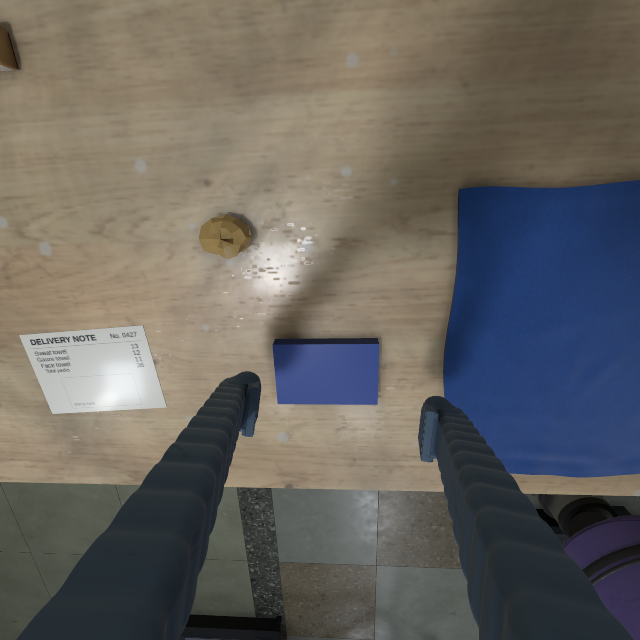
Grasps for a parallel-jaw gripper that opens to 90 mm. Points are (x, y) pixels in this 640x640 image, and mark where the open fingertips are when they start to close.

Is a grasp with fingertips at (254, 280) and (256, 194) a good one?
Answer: No

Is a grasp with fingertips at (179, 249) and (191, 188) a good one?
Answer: No

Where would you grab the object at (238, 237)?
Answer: [[222, 265], [233, 204]]

